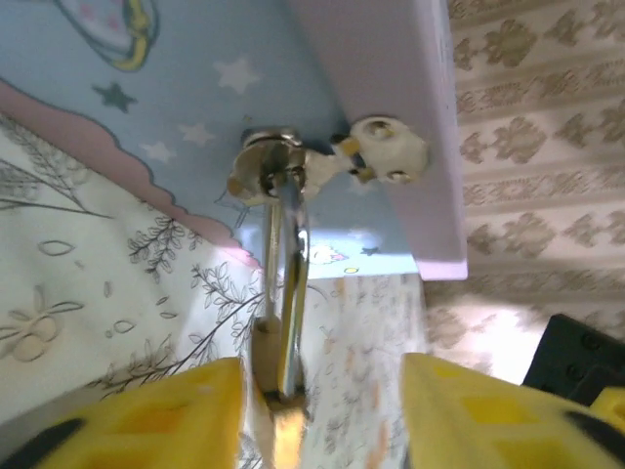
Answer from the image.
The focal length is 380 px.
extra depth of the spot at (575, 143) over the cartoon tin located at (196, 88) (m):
0.475
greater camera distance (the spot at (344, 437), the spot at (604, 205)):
spot at (604, 205)
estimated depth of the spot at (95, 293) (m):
0.082
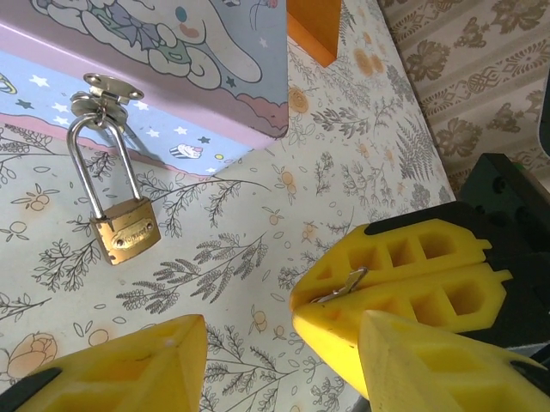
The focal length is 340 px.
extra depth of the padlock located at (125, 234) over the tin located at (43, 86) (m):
0.032
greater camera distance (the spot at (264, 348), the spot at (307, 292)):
spot at (264, 348)
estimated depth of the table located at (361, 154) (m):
0.377
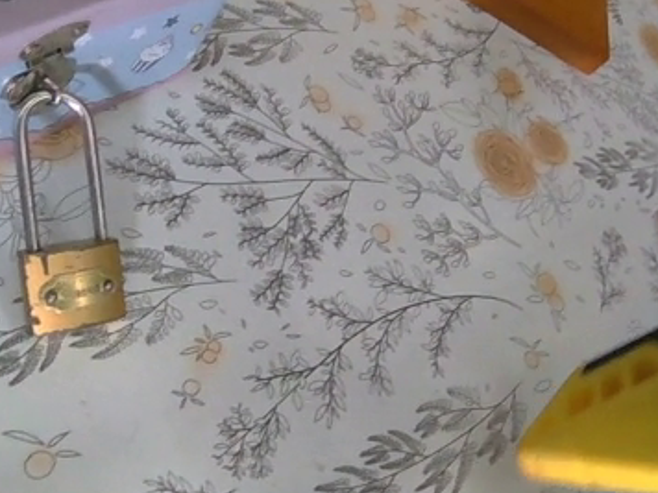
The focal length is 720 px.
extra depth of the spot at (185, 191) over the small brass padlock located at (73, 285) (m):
0.052
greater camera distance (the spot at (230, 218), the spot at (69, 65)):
spot at (230, 218)
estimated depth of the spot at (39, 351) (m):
0.223
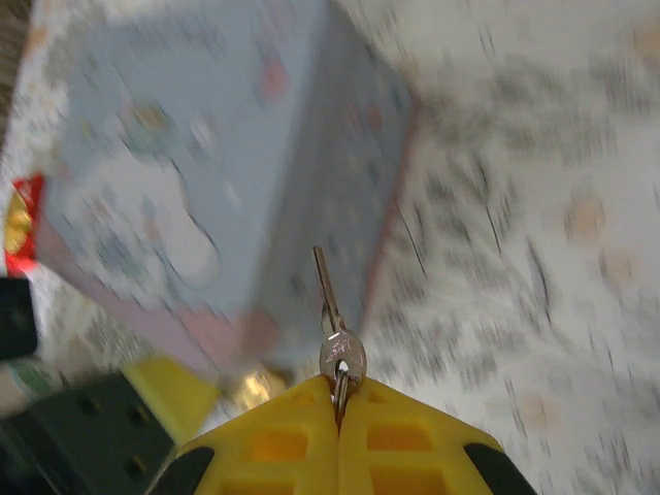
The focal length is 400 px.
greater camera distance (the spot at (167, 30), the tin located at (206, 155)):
spot at (167, 30)
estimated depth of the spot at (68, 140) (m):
0.203
